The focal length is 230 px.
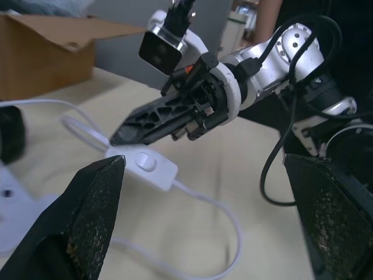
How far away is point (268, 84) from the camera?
0.775ft

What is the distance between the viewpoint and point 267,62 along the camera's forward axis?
238 mm

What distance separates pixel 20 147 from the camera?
29.2 centimetres

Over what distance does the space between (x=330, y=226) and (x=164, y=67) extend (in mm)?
188

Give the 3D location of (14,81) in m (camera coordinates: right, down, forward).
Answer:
(-0.281, -0.097, 0.370)

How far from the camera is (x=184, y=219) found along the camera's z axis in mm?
284

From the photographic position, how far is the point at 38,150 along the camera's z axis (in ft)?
1.024

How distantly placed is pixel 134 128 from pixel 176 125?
3.7 centimetres

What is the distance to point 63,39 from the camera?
300 mm

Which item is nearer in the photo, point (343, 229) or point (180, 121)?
point (343, 229)

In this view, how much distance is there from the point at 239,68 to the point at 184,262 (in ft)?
0.665

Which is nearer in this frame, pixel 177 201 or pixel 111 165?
pixel 111 165

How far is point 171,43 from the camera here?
19.5cm

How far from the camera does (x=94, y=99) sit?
468mm

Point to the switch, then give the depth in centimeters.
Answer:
[141,164], 16.6 centimeters

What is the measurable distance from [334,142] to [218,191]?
0.541 ft

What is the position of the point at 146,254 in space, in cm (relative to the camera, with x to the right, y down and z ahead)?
(-4.0, 11.5, 23.1)

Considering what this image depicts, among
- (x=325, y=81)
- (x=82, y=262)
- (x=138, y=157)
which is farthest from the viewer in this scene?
(x=325, y=81)
